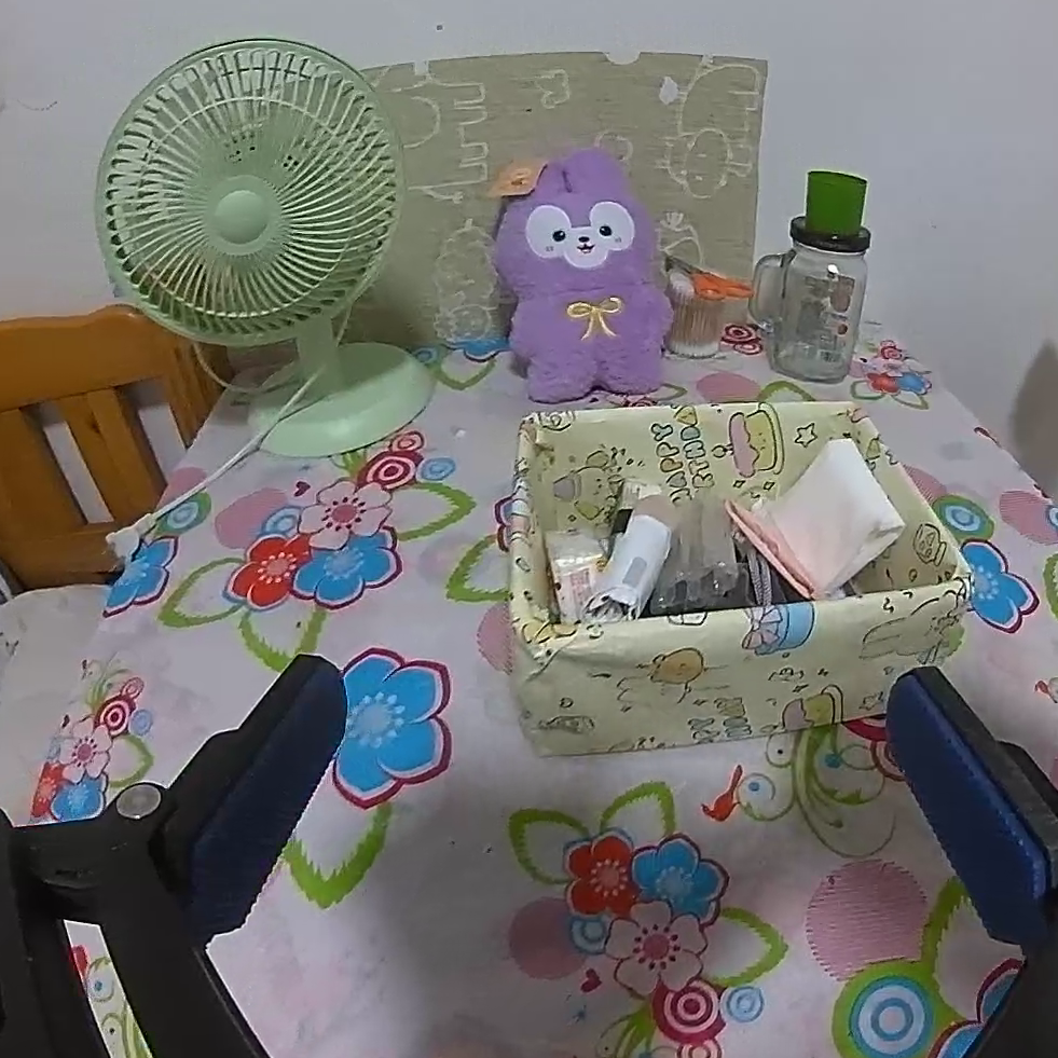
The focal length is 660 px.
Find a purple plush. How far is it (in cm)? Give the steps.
Location: (577, 243)
Opposite edges: (511, 289), (653, 264)
Apparent size = √((653 - 511)² + (289 - 264)²) = 144 px
True size ≈ 12.1 cm
Depth = focal length × true size / apparent size = 660 × 12.1 / 144 = 55.5 cm
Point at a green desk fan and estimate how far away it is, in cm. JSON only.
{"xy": [247, 194], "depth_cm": 32.6}
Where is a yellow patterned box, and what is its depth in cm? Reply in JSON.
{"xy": [660, 681], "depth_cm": 25.0}
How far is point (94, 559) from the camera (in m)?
0.662
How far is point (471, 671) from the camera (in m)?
0.333
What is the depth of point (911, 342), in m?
0.734
